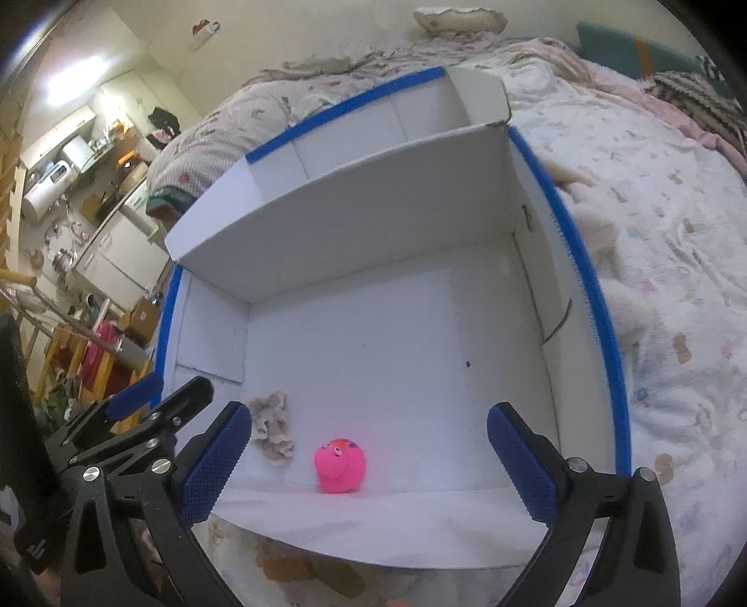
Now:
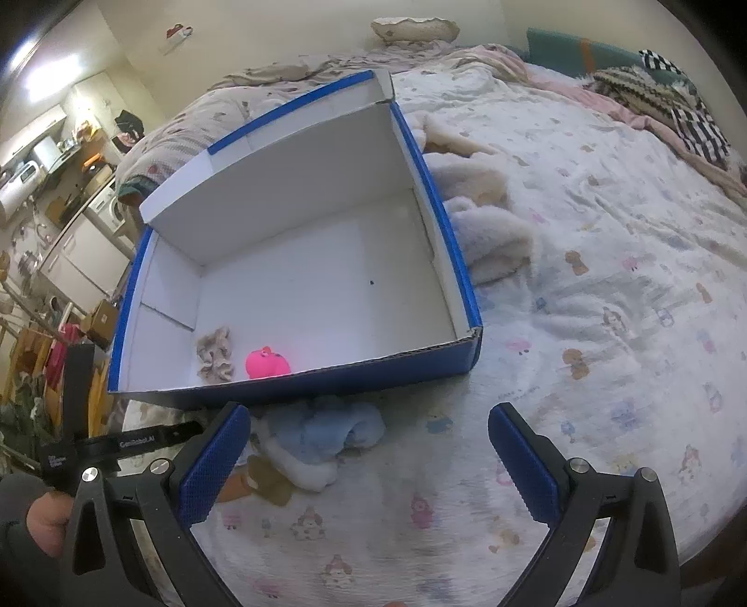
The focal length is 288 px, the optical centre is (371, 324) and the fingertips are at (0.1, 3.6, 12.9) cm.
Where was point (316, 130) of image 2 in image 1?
[401, 154]
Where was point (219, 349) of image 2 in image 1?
[275, 421]
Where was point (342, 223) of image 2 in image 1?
[428, 273]
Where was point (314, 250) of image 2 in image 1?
[392, 305]
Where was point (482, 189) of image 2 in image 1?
[596, 247]
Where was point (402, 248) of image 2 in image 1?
[505, 319]
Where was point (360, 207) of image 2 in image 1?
[449, 251]
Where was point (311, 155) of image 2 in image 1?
[393, 187]
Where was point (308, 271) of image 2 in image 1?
[385, 335]
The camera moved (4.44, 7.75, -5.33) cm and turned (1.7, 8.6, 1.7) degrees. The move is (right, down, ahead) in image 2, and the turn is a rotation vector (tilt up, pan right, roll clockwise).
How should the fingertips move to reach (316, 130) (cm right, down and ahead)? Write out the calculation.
Match in image 1: (401, 154)
Lens distortion: too large to triangulate
Estimated depth ~ 22.6 cm
Right of the camera ~ -5.3 cm
Down from the camera ~ -18.6 cm
Offset = (right, down, depth) - fingertips = (-5.3, -18.6, 22.6) - (0.1, 3.6, 12.9) = (-5.4, -22.2, 9.7) cm
Between the fingers? no
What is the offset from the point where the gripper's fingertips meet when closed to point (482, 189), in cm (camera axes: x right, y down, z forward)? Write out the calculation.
Match in image 1: (596, 247)
Lens distortion: large, but it mostly cancels out here
Without the rotation = (596, 247) rotated by (-1.7, -8.6, -1.7) degrees = (530, 258)
Disparity in y = 258 - 189 = 69 px
Pixels from centre = 258 - 324 = -66 px
Depth = (focal length * move down - pixels from centre * move ahead) / disparity = (288 * 7.75 - (-66) * (-5.33)) / 69 = (2232 - 351.78) / 69 = 1880.22 / 69 = 27.2 cm
Right of the camera ~ 12.1 cm
Down from the camera ~ -14.6 cm
Offset = (right, down, depth) - fingertips = (12.1, -14.6, 27.2) - (0.1, 3.6, 12.9) = (12.0, -18.2, 14.3) cm
Between the fingers? no
